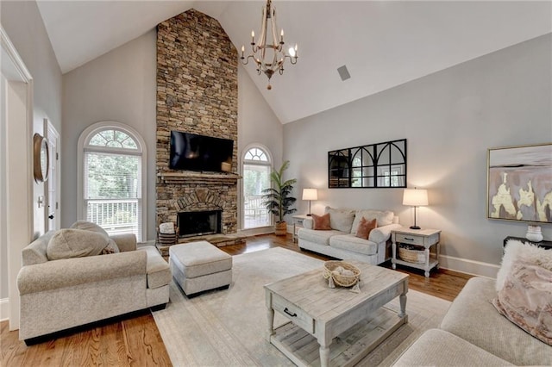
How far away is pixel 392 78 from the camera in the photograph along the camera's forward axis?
4520mm

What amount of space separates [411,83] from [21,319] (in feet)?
19.3

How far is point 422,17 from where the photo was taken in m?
3.56

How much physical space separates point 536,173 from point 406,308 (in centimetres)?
244

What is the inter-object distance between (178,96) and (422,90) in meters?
4.96

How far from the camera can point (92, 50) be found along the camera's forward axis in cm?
427

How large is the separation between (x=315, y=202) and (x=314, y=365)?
15.3 feet

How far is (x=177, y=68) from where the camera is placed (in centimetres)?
554

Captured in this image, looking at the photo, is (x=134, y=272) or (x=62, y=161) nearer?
(x=134, y=272)

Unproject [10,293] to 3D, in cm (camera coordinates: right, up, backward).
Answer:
(-246, -102, -226)

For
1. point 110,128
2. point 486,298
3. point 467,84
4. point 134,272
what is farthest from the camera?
point 110,128

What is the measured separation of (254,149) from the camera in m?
6.87

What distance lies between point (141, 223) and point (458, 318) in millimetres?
5355

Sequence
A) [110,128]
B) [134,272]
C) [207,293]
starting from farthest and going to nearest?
[110,128]
[207,293]
[134,272]

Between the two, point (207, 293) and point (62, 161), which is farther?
point (62, 161)

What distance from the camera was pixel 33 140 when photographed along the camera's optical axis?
2.40 m

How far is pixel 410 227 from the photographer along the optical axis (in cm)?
412

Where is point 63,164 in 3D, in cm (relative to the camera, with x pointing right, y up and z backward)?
(-382, 33, -437)

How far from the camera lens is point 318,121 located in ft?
20.2

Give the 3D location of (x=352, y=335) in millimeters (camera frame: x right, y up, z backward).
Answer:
(674, -1344, -2148)

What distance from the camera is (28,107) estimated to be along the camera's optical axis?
2.35m

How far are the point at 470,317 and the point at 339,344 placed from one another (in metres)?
0.98

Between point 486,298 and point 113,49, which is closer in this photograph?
point 486,298
